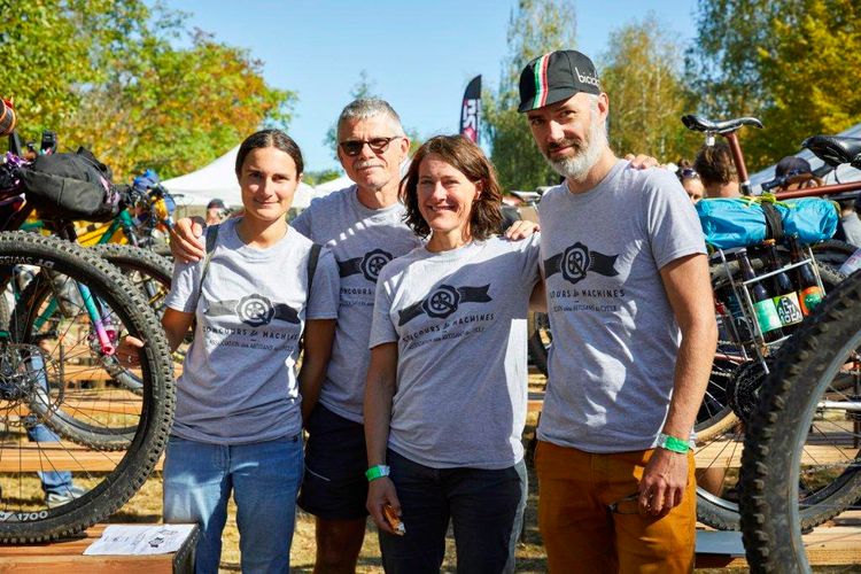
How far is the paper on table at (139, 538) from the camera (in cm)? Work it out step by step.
Opposite edges: (84, 554), (195, 526)
Actual size ≈ 34.4 cm
Apparent size = √((195 - 84)² + (554 - 526)²) = 114 px
Focal length ≈ 870 px
Depth = focal length · actual size / apparent size = 870 · 34.4 / 114 = 262.5 cm
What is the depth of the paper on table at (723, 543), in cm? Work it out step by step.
Opposite edges: (695, 542), (743, 544)
Actual size ≈ 17.1 cm
Apparent size = √((743 - 695)² + (544 - 542)²) = 48 px
Depth = focal length · actual size / apparent size = 870 · 17.1 / 48 = 309.9 cm
